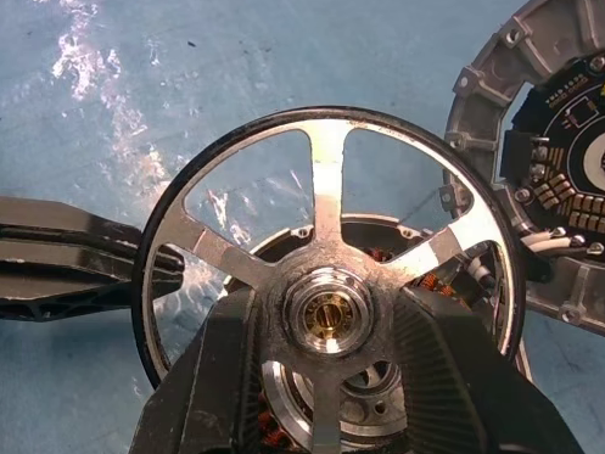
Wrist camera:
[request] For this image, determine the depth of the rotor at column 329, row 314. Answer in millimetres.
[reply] Roughly 99 millimetres from the viewpoint.
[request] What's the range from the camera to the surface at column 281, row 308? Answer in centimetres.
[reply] Approximately 9.9 centimetres.
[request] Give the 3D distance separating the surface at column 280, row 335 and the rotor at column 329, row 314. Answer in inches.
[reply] roughly 0.4 inches
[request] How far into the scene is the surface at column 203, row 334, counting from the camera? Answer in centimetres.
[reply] The camera is 7.6 centimetres from the surface at column 203, row 334.
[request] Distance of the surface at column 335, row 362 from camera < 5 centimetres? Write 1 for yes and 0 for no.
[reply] 0
